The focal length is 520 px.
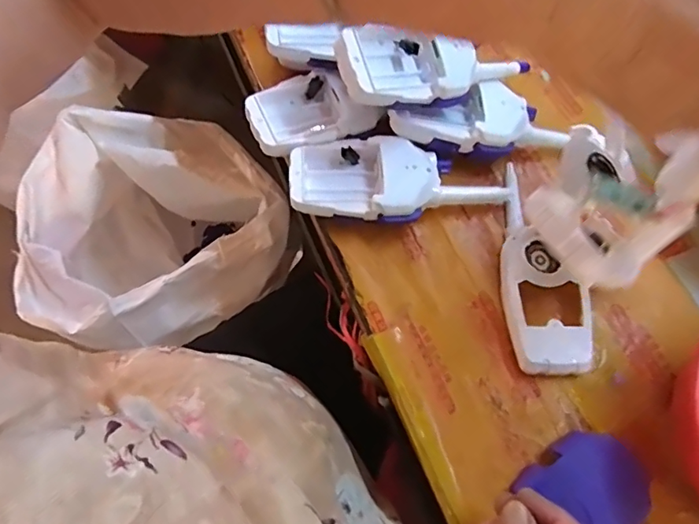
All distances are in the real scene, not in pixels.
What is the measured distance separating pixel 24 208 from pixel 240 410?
466 millimetres

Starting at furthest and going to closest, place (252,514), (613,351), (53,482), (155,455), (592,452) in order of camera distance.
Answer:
1. (613,351)
2. (592,452)
3. (252,514)
4. (155,455)
5. (53,482)

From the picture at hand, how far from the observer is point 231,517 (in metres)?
0.230

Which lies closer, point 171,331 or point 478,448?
point 478,448

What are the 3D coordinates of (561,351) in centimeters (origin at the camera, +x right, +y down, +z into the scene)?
(14.2, 6.0, 34.8)

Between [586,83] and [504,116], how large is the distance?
9.29 inches

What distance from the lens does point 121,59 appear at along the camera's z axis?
845 mm

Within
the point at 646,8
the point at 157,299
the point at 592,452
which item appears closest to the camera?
the point at 646,8

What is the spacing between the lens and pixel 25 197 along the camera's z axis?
24.98 inches

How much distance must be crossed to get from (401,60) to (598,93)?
0.230m

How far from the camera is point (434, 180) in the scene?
0.383m

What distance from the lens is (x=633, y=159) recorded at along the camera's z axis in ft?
0.951

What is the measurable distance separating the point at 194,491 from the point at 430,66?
30.9 cm

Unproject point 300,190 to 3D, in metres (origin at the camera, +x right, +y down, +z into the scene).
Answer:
(-0.036, -0.052, 0.382)

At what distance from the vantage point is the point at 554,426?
349 mm

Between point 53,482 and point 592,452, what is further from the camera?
point 592,452

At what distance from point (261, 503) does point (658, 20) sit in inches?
10.87

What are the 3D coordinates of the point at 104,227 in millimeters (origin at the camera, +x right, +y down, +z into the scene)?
(-412, -58, 873)

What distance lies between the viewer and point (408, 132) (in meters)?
0.390

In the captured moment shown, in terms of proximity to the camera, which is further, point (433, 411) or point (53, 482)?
point (433, 411)

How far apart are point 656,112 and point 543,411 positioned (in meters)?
0.243

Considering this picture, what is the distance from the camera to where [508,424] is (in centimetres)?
35.1

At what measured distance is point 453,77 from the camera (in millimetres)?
366
